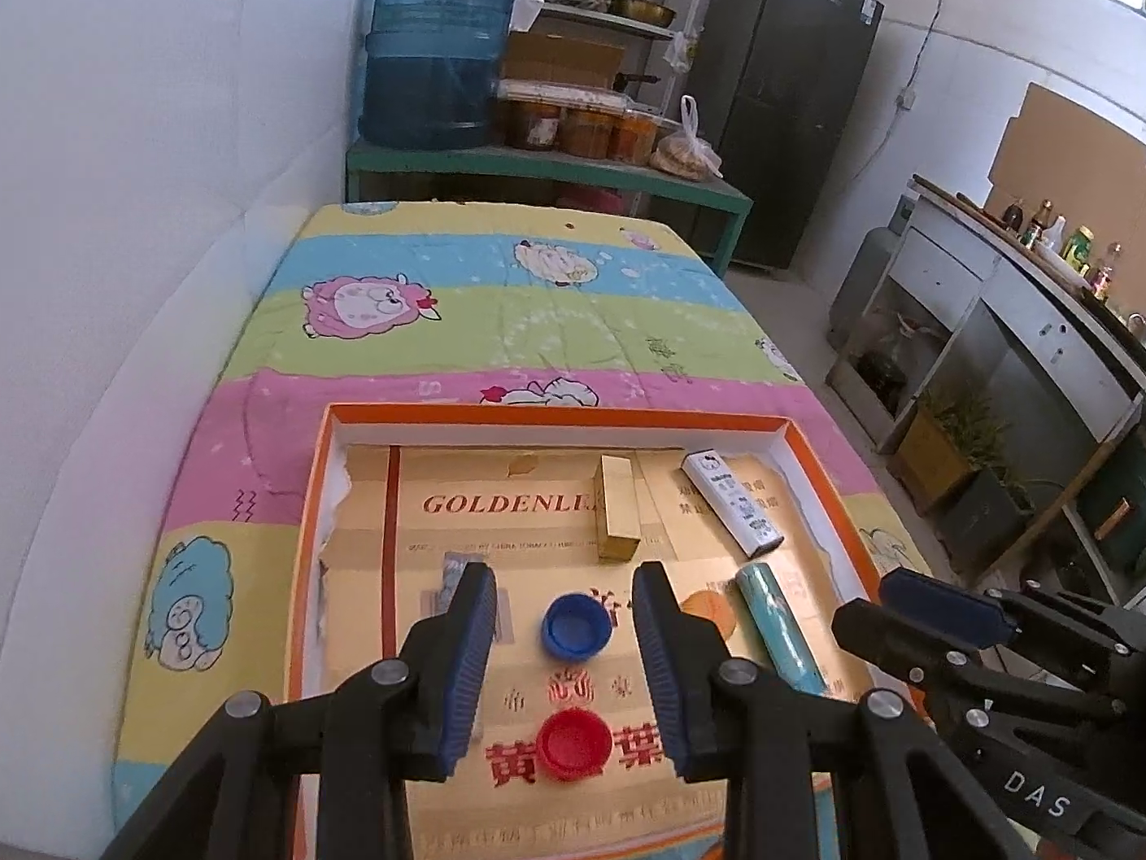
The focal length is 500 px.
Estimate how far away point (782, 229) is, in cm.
194.4
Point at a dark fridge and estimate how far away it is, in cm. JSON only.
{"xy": [806, 79], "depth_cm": 139.4}
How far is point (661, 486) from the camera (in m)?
0.299
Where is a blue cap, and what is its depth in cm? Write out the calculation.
Location: (575, 626)
Endpoints: (542, 622), (610, 633)
Span in pixels = sqrt((610 - 542)^2 + (633 - 622)^2) = 69 px
Actual span ≈ 3.1 cm
Distance from the camera = focal length * actual span / span in pixels = 500 * 3.1 / 69 = 22.5 cm
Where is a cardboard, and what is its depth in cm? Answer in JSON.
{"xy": [534, 56], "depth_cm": 76.2}
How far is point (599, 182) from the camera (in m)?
0.845
